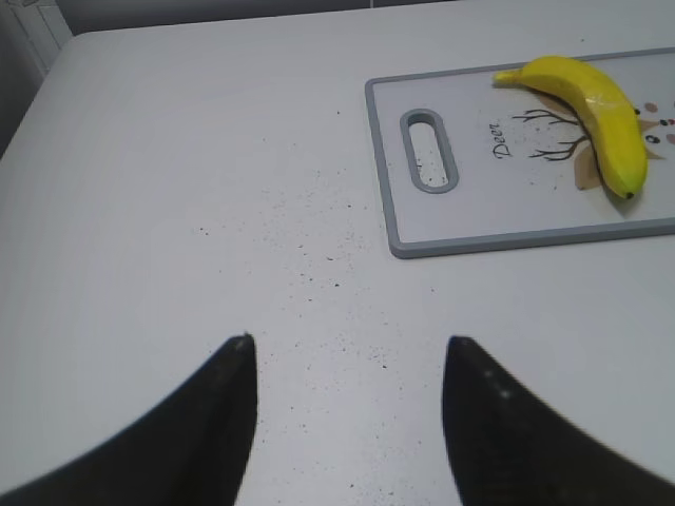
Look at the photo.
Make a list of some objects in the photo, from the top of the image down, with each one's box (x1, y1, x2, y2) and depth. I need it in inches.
- gray cutting board: [366, 48, 675, 258], 17.3 in
- yellow banana: [494, 56, 648, 198], 16.9 in

